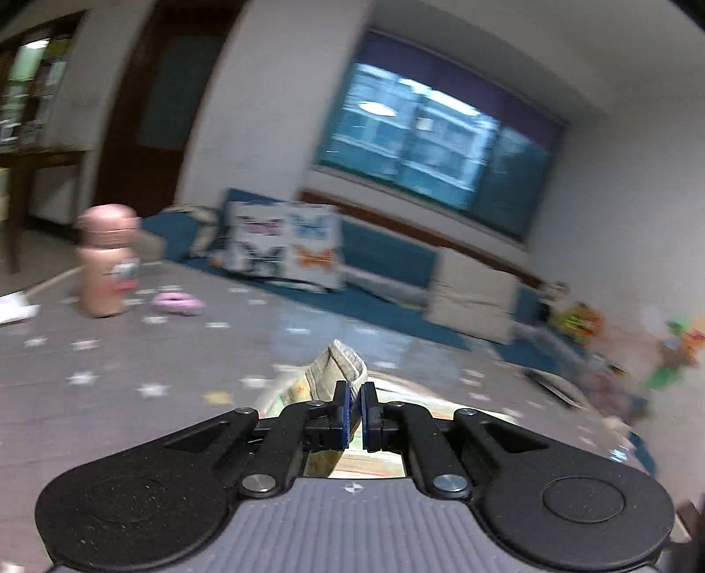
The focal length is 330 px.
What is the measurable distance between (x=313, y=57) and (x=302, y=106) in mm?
359

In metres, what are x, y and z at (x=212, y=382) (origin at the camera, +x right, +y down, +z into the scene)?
(-0.170, 0.086, 0.354)

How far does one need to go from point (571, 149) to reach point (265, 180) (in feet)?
8.738

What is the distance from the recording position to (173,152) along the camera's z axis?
1892 mm

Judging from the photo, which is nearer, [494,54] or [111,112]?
[111,112]

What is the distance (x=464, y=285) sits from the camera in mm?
1923

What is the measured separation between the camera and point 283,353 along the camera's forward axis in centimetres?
47.0

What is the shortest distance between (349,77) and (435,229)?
1.519 meters

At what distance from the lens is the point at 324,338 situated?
554mm

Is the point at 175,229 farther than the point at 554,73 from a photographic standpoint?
No

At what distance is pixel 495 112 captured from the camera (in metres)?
2.354

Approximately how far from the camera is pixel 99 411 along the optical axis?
23.7 cm

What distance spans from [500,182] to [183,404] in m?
3.064

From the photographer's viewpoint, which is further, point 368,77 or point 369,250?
point 368,77

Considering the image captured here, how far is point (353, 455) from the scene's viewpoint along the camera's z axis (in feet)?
1.065

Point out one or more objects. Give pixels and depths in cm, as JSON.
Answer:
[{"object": "pink bottle", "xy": [108, 259], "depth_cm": 34.0}]

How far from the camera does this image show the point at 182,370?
1.148ft

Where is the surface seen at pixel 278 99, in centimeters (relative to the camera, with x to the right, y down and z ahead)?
(-48.6, -131.2, 170.1)
